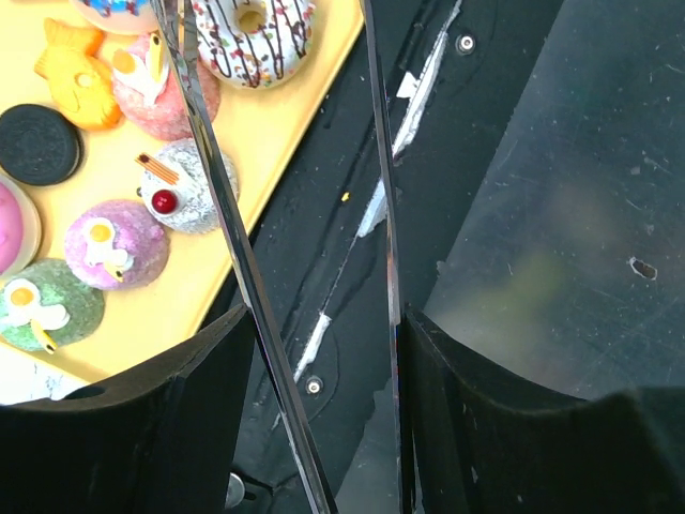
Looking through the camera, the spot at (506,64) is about 26.1 cm away.
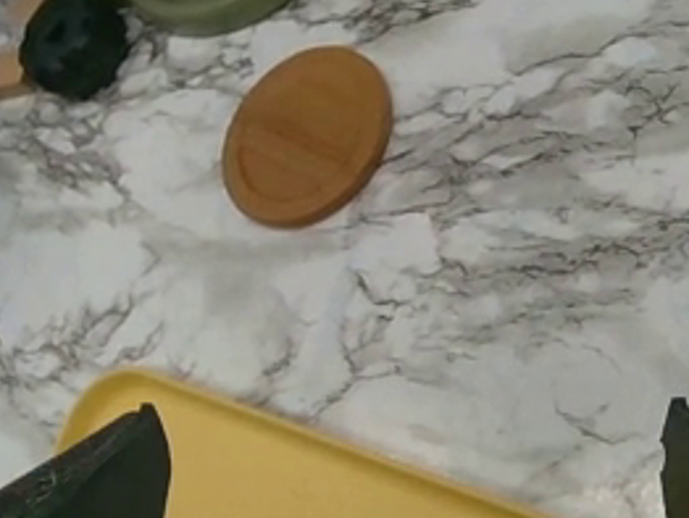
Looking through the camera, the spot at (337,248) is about 45.2 cm away.
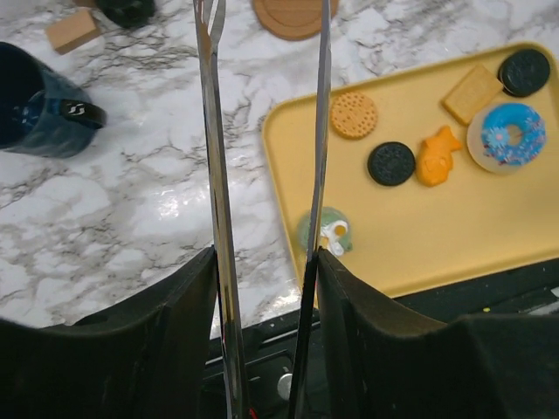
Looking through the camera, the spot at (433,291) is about 35.9 cm away.
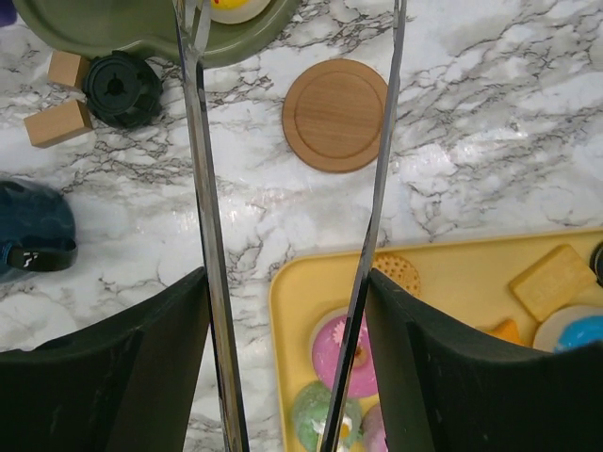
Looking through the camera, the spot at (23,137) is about 32.2 cm away.
